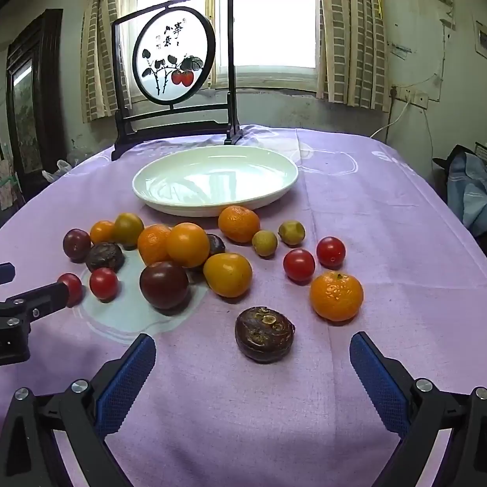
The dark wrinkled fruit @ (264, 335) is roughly 4 cm across.
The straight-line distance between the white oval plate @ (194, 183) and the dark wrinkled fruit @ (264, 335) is 30 cm.
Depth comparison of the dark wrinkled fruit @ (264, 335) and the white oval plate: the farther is the white oval plate.
